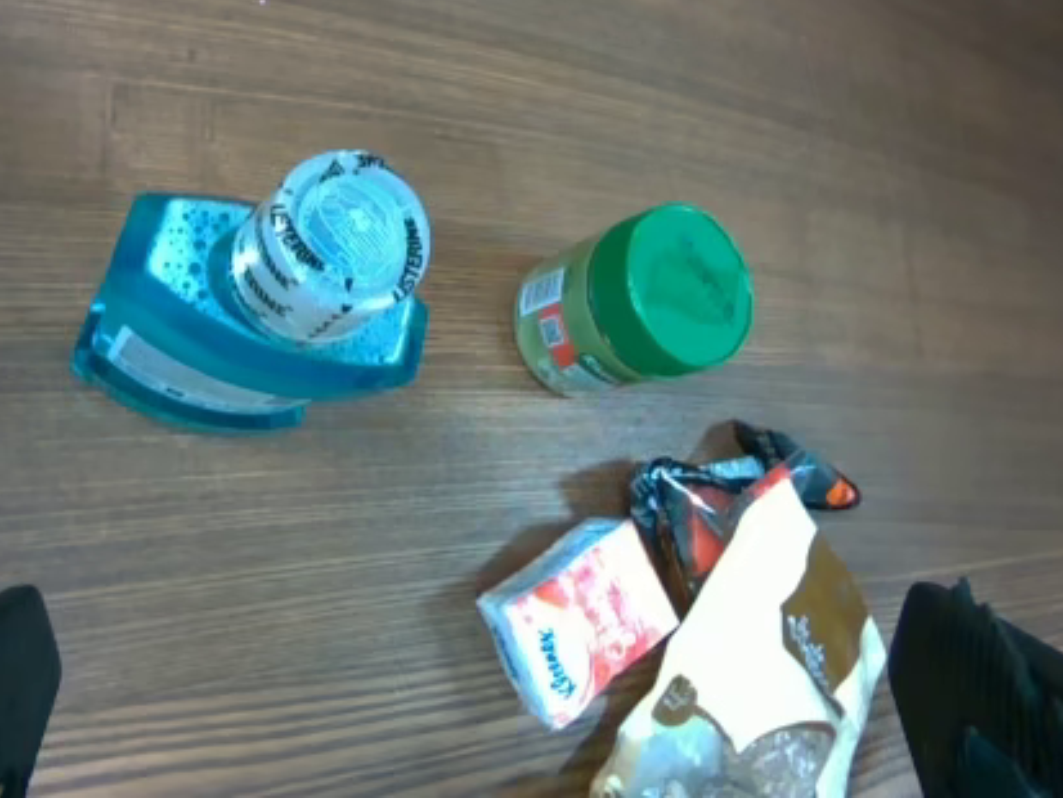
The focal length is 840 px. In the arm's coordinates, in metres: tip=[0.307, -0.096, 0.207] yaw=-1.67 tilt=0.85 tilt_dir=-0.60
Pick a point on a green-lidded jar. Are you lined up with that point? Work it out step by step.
Green-lidded jar: at (639, 299)
Where the gripper would land if lowered straight down: (161, 581)
Offset right in the picture ≈ 0.146 m
Offset up in the picture ≈ 0.101 m
Picture right, in the arm's axes = (cos(yaw), sin(yaw)) = (cos(-1.67), sin(-1.67)) = (-0.099, -0.995)
Picture up, in the arm's axes = (-sin(yaw), cos(yaw)) = (0.995, -0.099)
Move = offset right × picture right + offset up × picture up = 0.146 × (-0.099, -0.995) + 0.101 × (0.995, -0.099) = (0.086, -0.155) m
Goal = tip + move = (0.307, -0.096) + (0.086, -0.155) = (0.393, -0.251) m
Distance to move = √(0.086² + (-0.155)²) = 0.177 m
Lined up (within 0.02 m)? 0.177 ≥ 0.02, so no
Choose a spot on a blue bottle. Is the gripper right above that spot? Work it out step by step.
Blue bottle: at (256, 317)
Where the gripper would land if lowered straight down: (161, 581)
Offset right in the picture ≈ -0.009 m (as if seen from straight overhead; perspective puts the point's pixel right of the landing spot)
Offset up in the picture ≈ 0.054 m
Picture right, in the arm's axes = (cos(yaw), sin(yaw)) = (cos(-1.67), sin(-1.67)) = (-0.099, -0.995)
Picture up, in the arm's axes = (-sin(yaw), cos(yaw)) = (0.995, -0.099)
Move = offset right × picture right + offset up × picture up = -0.009 × (-0.099, -0.995) + 0.054 × (0.995, -0.099) = (0.055, 0.004) m
Goal = tip + move = (0.307, -0.096) + (0.055, 0.004) = (0.362, -0.092) m
Distance to move = √(0.055² + 0.004²) = 0.055 m
Lined up (within 0.02 m)? 0.055 ≥ 0.02, so no
